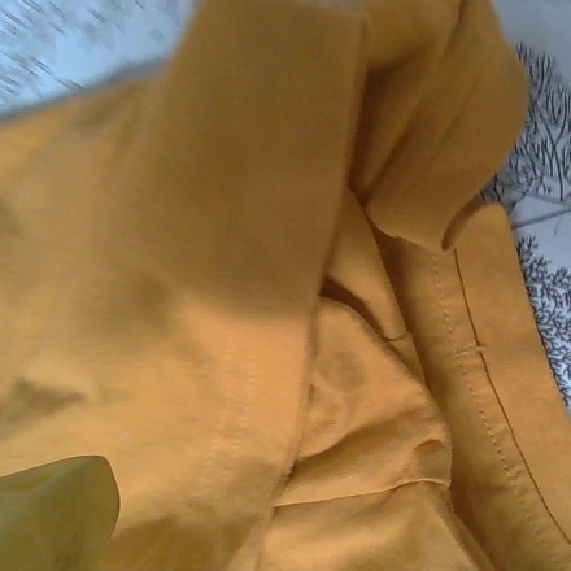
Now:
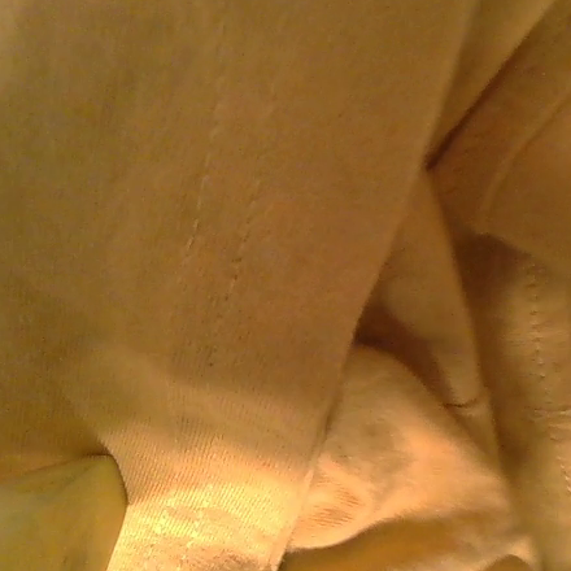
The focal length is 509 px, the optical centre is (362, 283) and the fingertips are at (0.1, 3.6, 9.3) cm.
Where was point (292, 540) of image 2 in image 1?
[299, 451]
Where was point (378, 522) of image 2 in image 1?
[351, 430]
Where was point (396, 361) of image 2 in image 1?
[349, 307]
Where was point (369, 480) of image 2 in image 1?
[342, 389]
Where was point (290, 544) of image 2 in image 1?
[298, 454]
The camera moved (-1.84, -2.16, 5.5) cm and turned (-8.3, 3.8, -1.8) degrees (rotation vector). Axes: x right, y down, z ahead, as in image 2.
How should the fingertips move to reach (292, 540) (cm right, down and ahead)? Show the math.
Match in image 1: (299, 451)
Lens distortion: small
With the camera's turn undone = (299, 451) rotated by (8.3, -3.8, 1.8) degrees = (263, 371)
Parallax in y = 371 - 540 = -169 px
Pixels from centre = 371 - 283 = 88 px
Depth = (focal length * move down - pixels from centre * move ahead) / parallax = (509 * (-2.16) - 88 * 5.5) / (-169) = (-1099.44 - 484) / (-169) = -1583.44 / (-169) = 9.4 cm
Right of the camera = (x - centre x) * depth / focal length = (292 - 362) * 9.4 / 509 = -1.3 cm
Down from the camera = (y - centre y) * depth / focal length = (540 - 283) * 9.4 / 509 = 4.7 cm
From the fingertips = (right, down, depth) - fingertips = (-1.3, 4.7, 9.4) - (0.1, 3.6, 9.3) = (-1.4, 1.1, 0.1) cm
Between the fingers? maybe
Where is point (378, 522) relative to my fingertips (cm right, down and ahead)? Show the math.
Match in image 1: (351, 430)
Lens distortion: small
With the camera's turn undone = (351, 430) rotated by (8.3, -3.8, 1.8) degrees = (315, 352)
Parallax in y = 352 - 522 = -170 px
Pixels from centre = 352 - 283 = 69 px
Depth = (focal length * move down - pixels from centre * move ahead) / parallax = (509 * (-2.16) - 69 * 5.5) / (-170) = (-1099.44 - 379.5) / (-170) = -1478.94 / (-170) = 8.7 cm
Right of the camera = (x - centre x) * depth / focal length = (378 - 362) * 8.7 / 509 = 0.3 cm
Down from the camera = (y - centre y) * depth / focal length = (522 - 283) * 8.7 / 509 = 4.1 cm
From the fingertips = (right, down, depth) - fingertips = (0.3, 4.1, 8.7) - (0.1, 3.6, 9.3) = (0.2, 0.5, -0.6) cm
Between the fingers? yes
